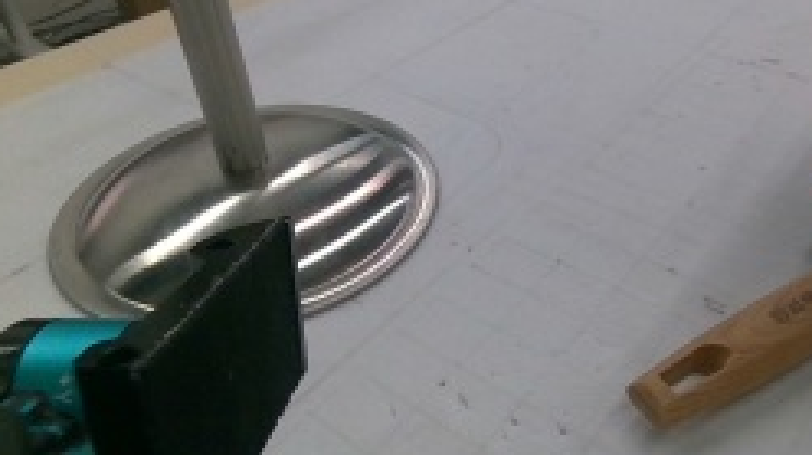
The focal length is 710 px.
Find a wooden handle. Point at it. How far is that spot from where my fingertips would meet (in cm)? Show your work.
Where the fingertips would meet: at (568, 269), depth ≈ 11.4 cm
Wooden handle: at (800, 319), depth ≈ 21.4 cm
Ahead = object depth - fingertip depth = 21.4 - 11.4 = 10.0 cm
Right of the fingertips ≈ 7.9 cm
Down from the fingertips ≈ 2.2 cm
Total distance = √(ahead² + right² + down²) = √(10.0² + 7.9² + 2.2²) = 12.9 cm
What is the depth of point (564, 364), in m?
0.225
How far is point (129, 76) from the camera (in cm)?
37.7
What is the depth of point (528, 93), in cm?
36.2
